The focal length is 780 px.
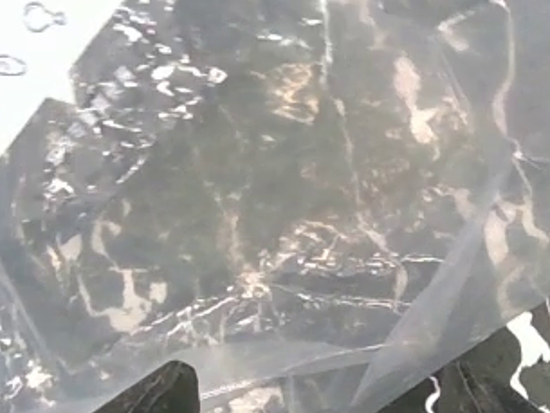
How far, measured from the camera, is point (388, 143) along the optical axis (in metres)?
0.250

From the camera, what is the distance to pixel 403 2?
247 millimetres

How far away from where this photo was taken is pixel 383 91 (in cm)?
25.1

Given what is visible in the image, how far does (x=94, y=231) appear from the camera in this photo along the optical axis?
0.738 ft

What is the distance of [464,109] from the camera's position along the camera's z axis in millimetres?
247

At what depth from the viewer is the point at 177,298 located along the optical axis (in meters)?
0.227

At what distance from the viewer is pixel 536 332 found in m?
0.246

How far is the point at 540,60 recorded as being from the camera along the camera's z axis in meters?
0.240
